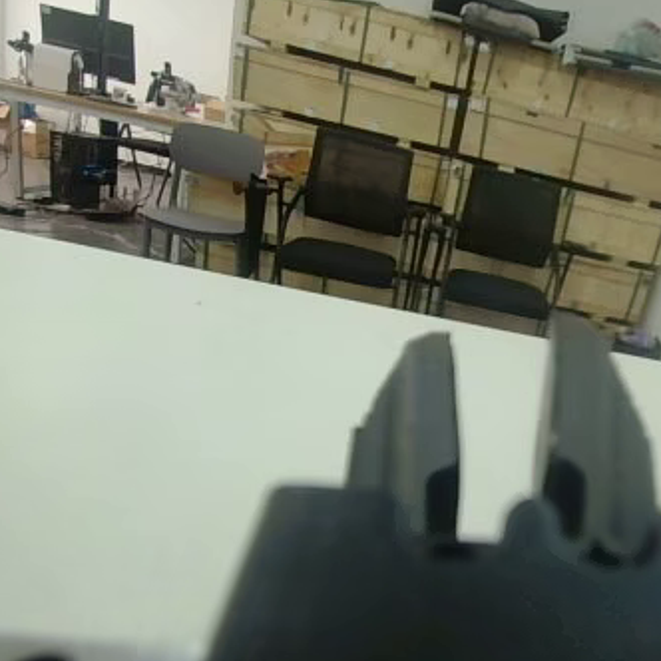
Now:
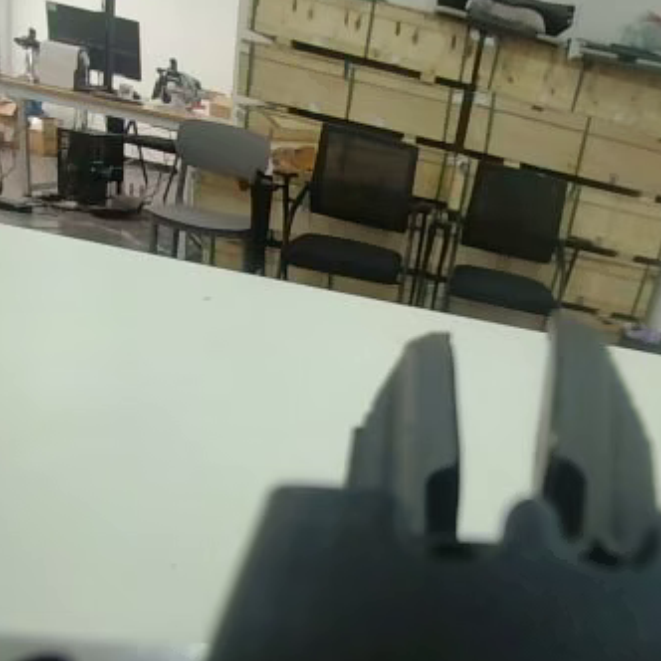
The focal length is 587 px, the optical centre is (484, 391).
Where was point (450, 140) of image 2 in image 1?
[445, 144]
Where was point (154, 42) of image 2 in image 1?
[147, 46]
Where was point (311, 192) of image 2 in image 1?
[305, 195]
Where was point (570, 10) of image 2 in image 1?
[564, 17]
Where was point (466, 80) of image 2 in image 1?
[461, 85]
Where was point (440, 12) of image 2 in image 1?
[436, 18]
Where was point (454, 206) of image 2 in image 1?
[449, 210]
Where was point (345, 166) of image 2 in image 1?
[339, 170]
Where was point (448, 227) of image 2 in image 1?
[443, 232]
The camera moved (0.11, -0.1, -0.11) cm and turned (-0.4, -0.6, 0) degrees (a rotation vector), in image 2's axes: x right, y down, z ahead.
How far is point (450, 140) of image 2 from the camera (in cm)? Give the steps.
In image 1: (445, 144)
Lens distortion: small
With the camera's turn undone = (445, 144) rotated by (0.4, 0.6, 0) degrees = (451, 139)
Disparity in x = 451 - 450 = 1 px, too small to triangulate
Estimated depth ≈ 264.2 cm
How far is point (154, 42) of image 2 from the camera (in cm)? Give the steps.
In image 1: (147, 46)
Lens distortion: small
With the camera's turn undone = (147, 46) rotated by (0.4, 0.6, 0) degrees = (154, 43)
Disparity in y = 43 - 42 = 1 px, too small to triangulate
Estimated depth ≈ 319.5 cm
